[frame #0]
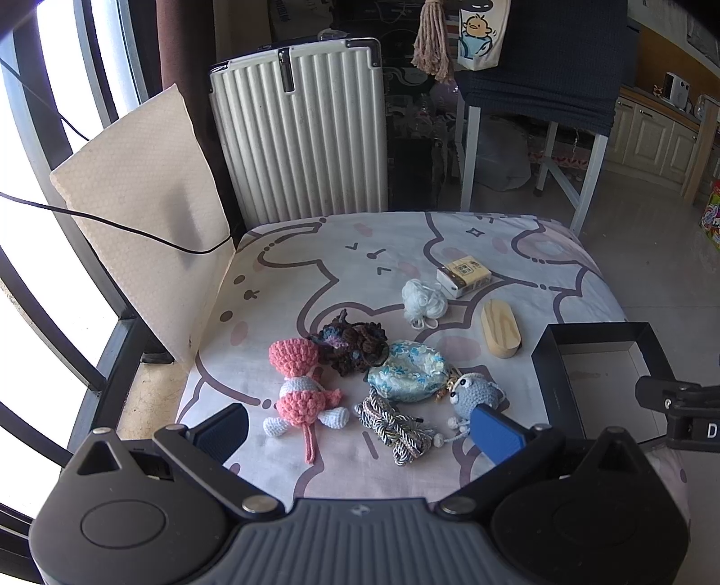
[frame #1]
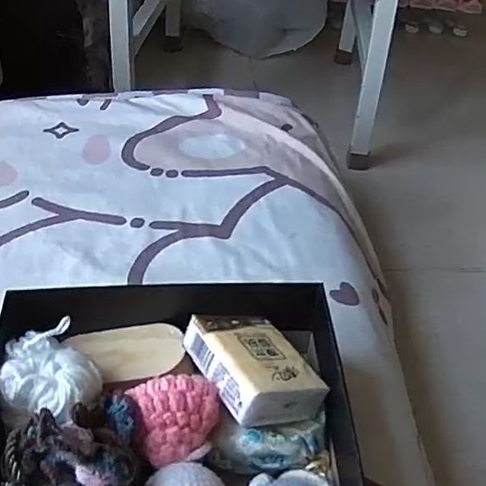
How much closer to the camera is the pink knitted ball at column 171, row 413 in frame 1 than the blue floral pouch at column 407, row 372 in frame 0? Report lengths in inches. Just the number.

2.8

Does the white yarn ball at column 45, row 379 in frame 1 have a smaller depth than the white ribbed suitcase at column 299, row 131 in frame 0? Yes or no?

Yes

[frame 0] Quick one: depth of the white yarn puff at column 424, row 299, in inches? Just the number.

17.9

